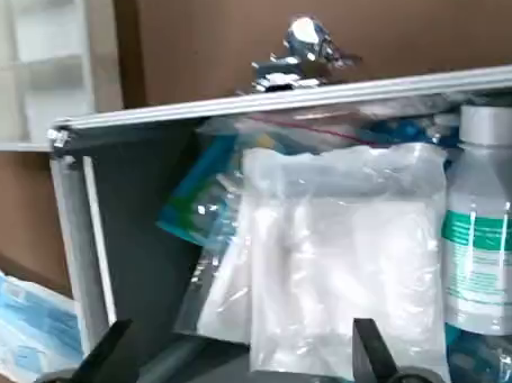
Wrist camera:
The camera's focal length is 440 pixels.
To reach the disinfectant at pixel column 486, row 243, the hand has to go right.
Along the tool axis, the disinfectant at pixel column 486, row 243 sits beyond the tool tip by 1.2in.
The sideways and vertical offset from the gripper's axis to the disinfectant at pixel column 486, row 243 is 3.9in right and 0.9in up.
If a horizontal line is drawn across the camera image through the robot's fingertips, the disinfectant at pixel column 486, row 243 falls above it.
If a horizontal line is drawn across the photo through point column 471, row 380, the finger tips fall above it.
